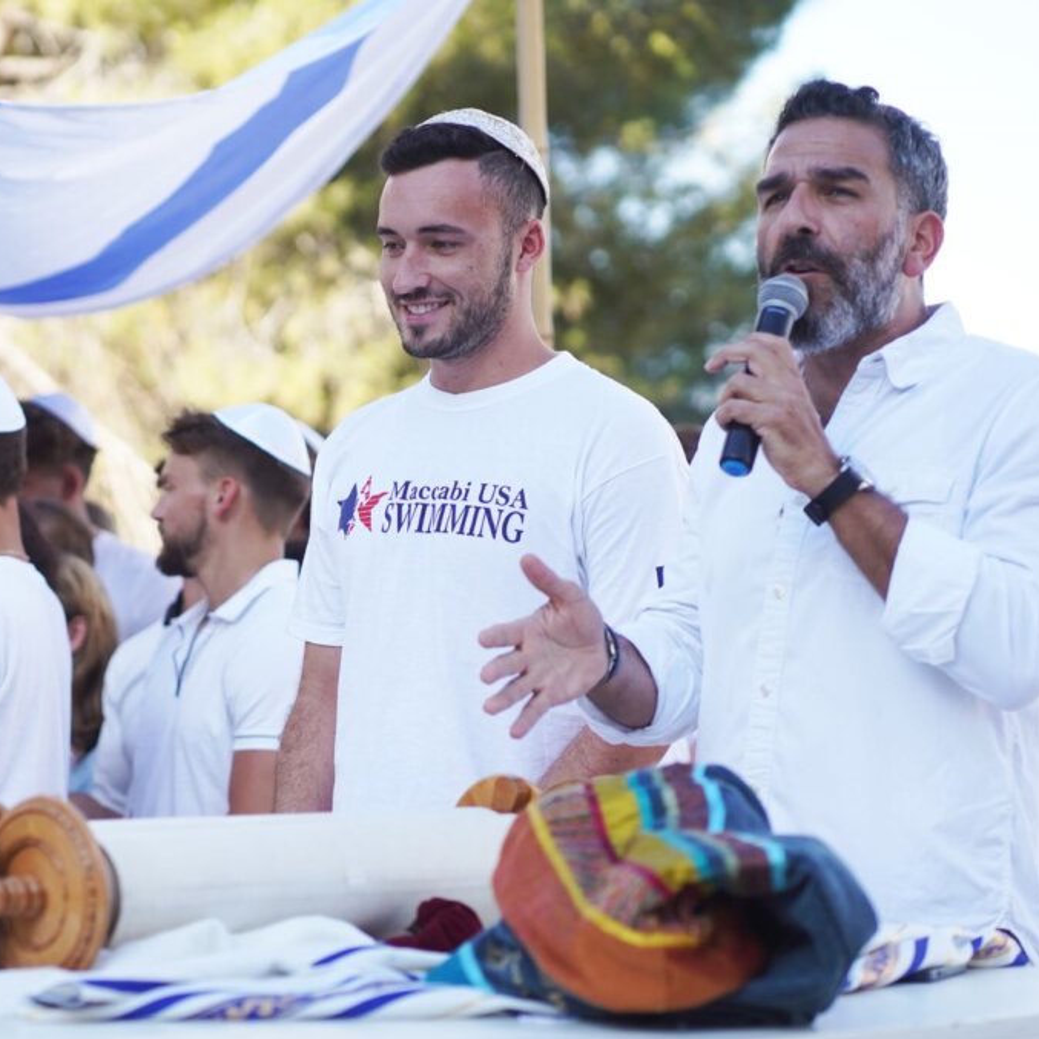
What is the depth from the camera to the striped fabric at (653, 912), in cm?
230.9
